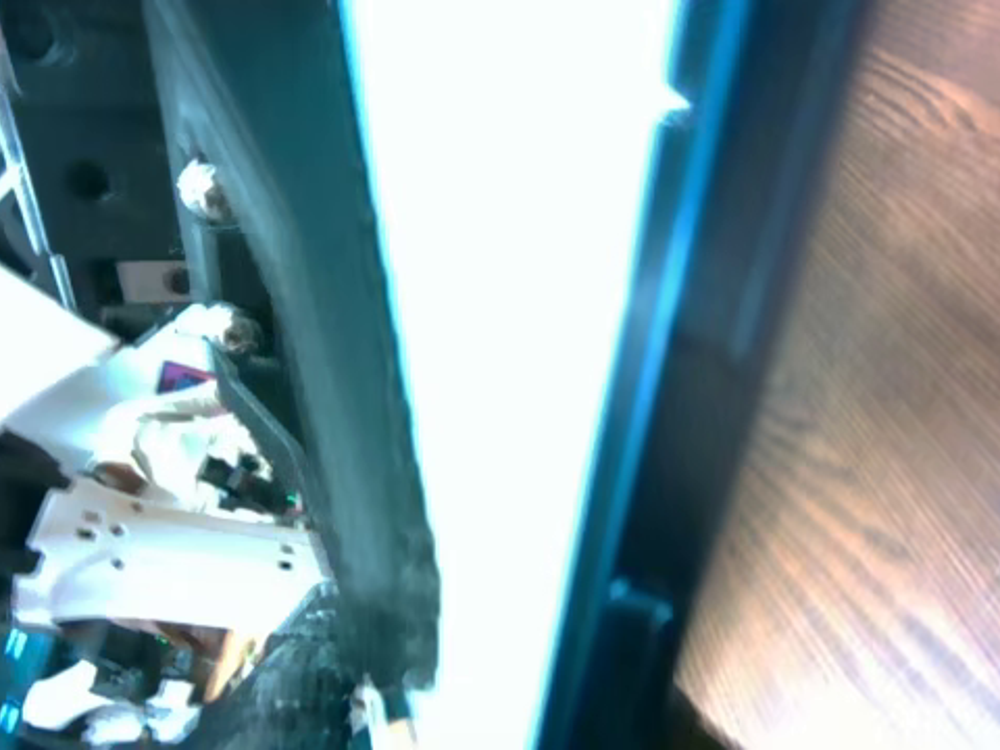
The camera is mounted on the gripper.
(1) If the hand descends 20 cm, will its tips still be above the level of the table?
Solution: yes
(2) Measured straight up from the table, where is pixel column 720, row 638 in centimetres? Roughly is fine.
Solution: 0 cm
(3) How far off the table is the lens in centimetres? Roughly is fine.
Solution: 30 cm
